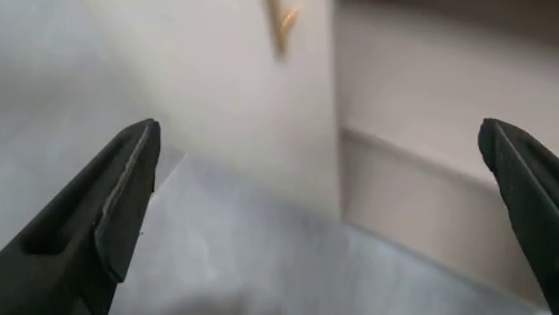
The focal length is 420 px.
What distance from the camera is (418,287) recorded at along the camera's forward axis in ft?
2.661

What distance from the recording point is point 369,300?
2.665 ft

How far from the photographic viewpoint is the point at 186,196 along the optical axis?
38.34 inches

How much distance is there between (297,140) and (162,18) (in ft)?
0.742

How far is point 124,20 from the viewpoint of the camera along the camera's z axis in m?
0.553

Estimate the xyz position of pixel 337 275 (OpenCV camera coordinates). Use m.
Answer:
(0.115, 0.233, 0.845)

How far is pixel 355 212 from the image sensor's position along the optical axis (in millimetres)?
757

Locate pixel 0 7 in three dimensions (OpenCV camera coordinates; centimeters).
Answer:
(-33.9, -18.3, 51.4)

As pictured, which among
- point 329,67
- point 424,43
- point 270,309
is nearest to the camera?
point 329,67

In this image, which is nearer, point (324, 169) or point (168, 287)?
point (324, 169)

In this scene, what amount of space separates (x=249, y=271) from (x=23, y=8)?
23.64 inches

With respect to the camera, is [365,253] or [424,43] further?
[365,253]

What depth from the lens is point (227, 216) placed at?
940mm

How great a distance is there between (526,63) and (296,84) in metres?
0.307

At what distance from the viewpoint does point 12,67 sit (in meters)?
0.566

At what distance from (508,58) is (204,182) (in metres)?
0.677

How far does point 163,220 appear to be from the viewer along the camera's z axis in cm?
95.6

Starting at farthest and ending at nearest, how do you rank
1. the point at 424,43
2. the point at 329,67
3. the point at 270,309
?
the point at 270,309
the point at 424,43
the point at 329,67

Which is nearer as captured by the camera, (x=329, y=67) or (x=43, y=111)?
(x=329, y=67)

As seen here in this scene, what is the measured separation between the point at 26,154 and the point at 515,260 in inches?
30.71

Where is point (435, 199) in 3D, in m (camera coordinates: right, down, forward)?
(0.276, 0.073, 0.742)

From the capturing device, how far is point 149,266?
909 mm

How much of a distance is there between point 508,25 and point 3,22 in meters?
0.660
